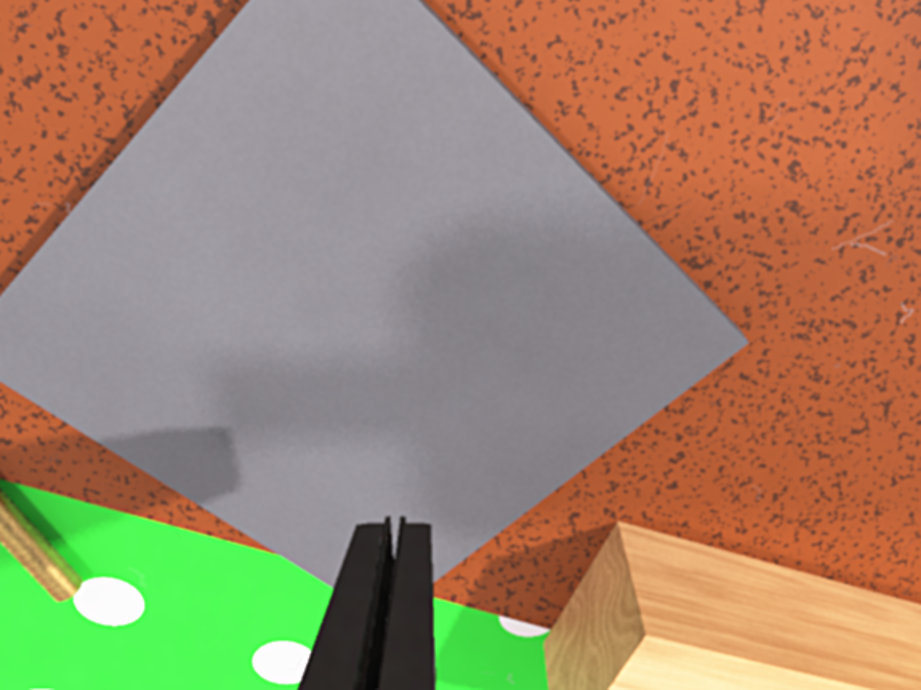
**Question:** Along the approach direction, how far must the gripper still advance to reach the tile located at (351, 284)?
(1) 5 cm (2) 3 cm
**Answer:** (2)

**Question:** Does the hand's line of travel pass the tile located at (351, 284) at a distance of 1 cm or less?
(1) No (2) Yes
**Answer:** (1)

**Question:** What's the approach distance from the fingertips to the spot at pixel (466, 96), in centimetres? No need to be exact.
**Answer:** 3 cm

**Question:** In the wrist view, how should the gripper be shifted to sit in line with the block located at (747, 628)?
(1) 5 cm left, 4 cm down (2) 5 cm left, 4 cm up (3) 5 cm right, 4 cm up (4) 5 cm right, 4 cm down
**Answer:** (4)

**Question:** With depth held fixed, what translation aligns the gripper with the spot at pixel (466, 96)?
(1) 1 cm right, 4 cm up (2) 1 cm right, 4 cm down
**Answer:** (1)

